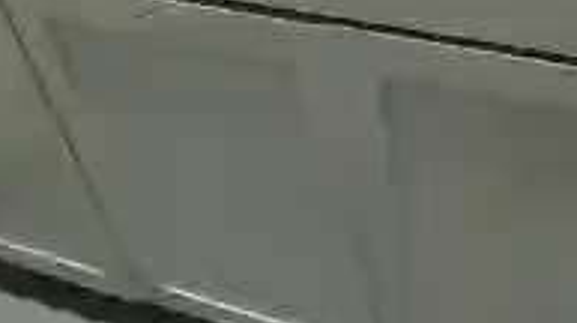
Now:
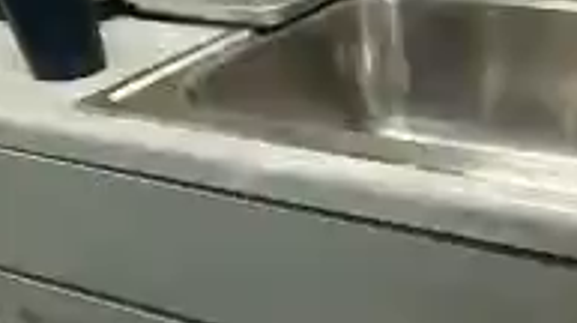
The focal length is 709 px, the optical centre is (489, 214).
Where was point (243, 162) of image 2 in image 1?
out of view
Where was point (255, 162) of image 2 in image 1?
out of view
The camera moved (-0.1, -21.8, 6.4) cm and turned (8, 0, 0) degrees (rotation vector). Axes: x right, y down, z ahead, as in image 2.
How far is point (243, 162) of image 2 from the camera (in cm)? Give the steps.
Match in image 1: out of view, so can't triangulate
Depth by eye ≈ 54.8 cm
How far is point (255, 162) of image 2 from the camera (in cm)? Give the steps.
Match in image 1: out of view, so can't triangulate
Depth by eye ≈ 54.5 cm
